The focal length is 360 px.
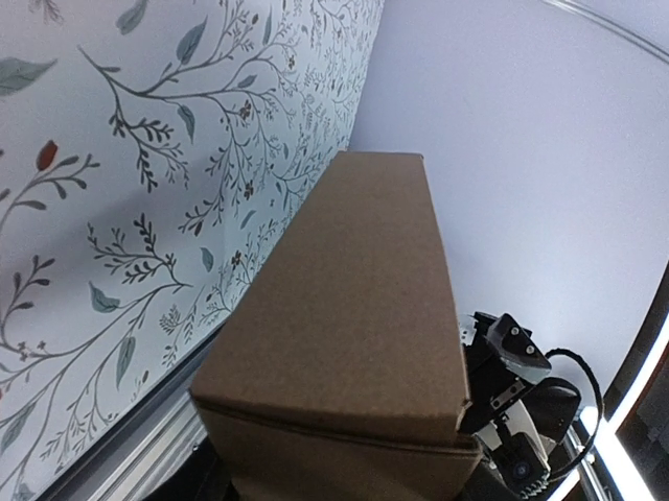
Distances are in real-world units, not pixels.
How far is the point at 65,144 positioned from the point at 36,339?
3.07 inches

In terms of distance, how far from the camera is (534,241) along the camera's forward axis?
74.4 cm

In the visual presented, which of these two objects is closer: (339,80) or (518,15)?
(339,80)

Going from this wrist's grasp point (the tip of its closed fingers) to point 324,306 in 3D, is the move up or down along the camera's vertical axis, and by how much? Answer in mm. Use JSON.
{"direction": "up", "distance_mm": 39}

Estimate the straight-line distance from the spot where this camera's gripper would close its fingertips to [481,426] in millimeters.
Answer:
239

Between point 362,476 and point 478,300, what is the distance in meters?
0.82

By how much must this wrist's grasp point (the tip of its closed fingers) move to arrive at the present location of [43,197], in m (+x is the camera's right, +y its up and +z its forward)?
(-0.104, 0.070, 0.006)

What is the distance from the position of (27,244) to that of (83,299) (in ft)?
0.14

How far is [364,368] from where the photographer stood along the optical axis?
0.06 m

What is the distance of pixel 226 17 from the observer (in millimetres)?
171

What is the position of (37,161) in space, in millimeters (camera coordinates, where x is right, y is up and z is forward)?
(-101, 29, 92)

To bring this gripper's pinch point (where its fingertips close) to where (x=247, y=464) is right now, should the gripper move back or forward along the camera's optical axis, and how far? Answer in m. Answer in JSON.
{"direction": "back", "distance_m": 0.029}

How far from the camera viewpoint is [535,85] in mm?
674

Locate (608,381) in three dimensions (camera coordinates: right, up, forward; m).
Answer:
(0.805, -0.395, 0.765)

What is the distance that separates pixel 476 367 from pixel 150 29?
0.33 m

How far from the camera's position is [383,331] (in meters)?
0.07

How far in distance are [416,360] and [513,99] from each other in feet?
2.70

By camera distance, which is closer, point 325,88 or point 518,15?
point 325,88

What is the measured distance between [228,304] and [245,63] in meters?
0.21

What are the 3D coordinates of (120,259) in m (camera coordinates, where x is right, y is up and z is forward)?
(-0.103, -0.007, 0.154)

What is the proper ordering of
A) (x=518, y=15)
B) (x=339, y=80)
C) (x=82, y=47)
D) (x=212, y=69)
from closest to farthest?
(x=82, y=47)
(x=212, y=69)
(x=339, y=80)
(x=518, y=15)

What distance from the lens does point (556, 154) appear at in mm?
696

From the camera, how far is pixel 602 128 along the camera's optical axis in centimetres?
65.8

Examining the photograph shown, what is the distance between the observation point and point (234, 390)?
0.190 ft

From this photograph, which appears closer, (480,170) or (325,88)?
(325,88)

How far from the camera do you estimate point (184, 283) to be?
22.6 centimetres

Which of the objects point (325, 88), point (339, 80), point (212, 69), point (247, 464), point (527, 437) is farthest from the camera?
point (339, 80)
